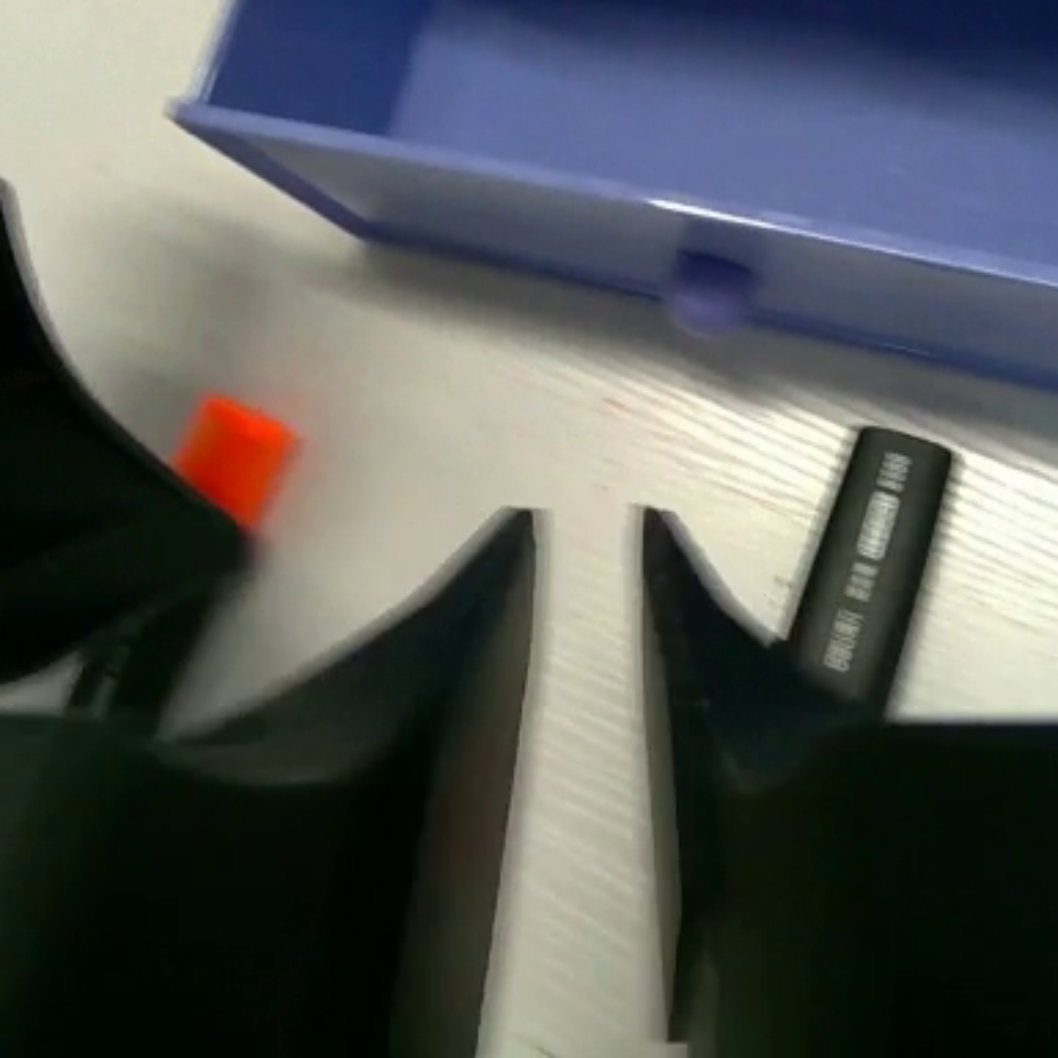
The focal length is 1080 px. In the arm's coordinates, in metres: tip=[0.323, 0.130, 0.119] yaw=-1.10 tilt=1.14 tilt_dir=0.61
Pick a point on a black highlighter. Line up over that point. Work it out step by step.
Black highlighter: at (867, 567)
Where the gripper would land: (733, 589)
Offset right in the image ≈ 0.032 m
Offset up in the image ≈ 0.003 m
Image right, in the arm's axes = (cos(yaw), sin(yaw)) = (cos(-1.10), sin(-1.10)) = (0.454, -0.891)
Image up, in the arm's axes = (-sin(yaw), cos(yaw)) = (0.891, 0.454)
Move = offset right · image right + offset up · image up = 0.032 · (0.454, -0.891) + 0.003 · (0.891, 0.454) = (0.017, -0.027) m
Target = tip + move = (0.323, 0.130) + (0.017, -0.027) = (0.340, 0.103) m
Length of the move = √(0.017² + (-0.027)²) = 0.032 m
Lined up before the move (within 0.02 m)? 0.032 ≥ 0.02, so no
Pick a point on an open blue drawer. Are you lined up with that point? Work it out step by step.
Open blue drawer: at (553, 234)
Where the gripper would land: (733, 589)
Offset right in the image ≈ -0.029 m
Offset up in the image ≈ 0.072 m
Image right, in the arm's axes = (cos(yaw), sin(yaw)) = (cos(-1.10), sin(-1.10)) = (0.454, -0.891)
Image up, in the arm's axes = (-sin(yaw), cos(yaw)) = (0.891, 0.454)
Move = offset right · image right + offset up · image up = -0.029 · (0.454, -0.891) + 0.072 · (0.891, 0.454) = (0.051, 0.059) m
Target = tip + move = (0.323, 0.130) + (0.051, 0.059) = (0.374, 0.189) m
Length of the move = √(0.051² + 0.059²) = 0.078 m
Lined up (within 0.02 m)? 0.078 ≥ 0.02, so no
